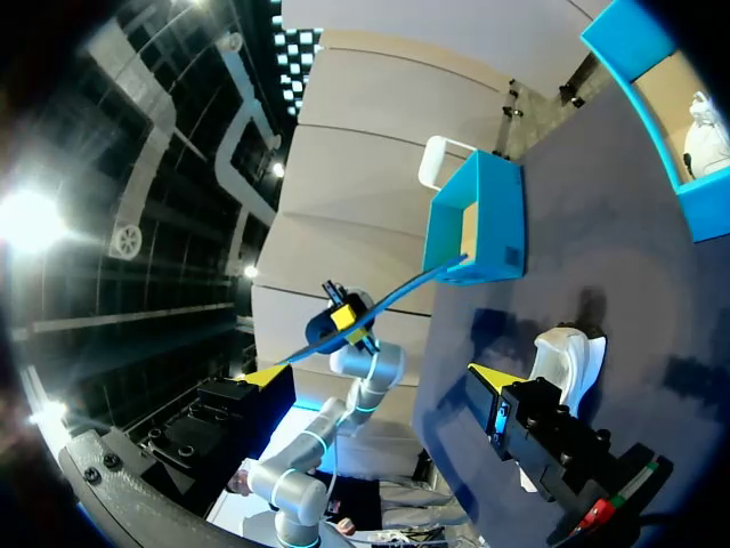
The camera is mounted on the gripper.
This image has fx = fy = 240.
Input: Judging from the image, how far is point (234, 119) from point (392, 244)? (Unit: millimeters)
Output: 4464 mm
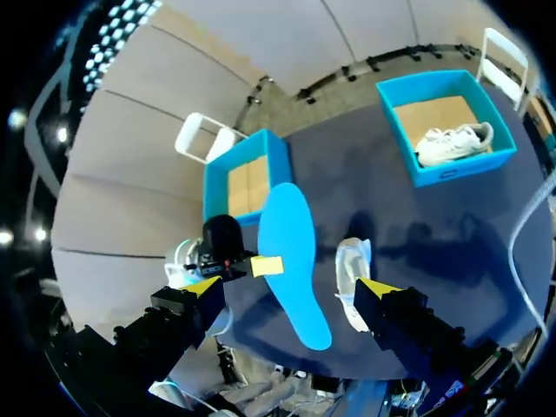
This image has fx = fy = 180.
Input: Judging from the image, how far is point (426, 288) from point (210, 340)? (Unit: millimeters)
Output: 2386 mm
